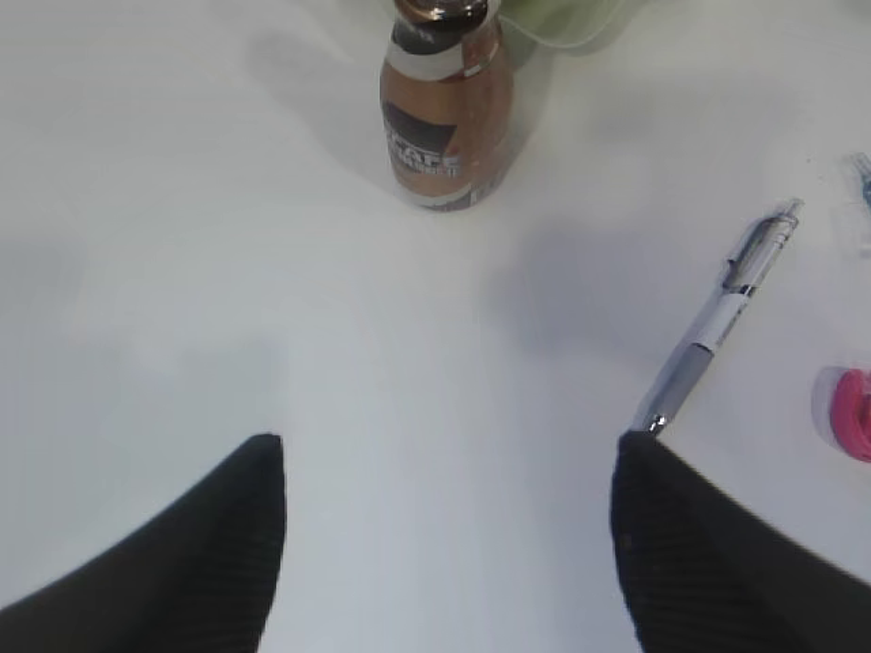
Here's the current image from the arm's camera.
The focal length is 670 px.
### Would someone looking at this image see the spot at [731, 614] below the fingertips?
Yes.

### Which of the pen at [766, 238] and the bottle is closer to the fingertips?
The bottle.

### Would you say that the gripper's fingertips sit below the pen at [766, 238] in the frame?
Yes.

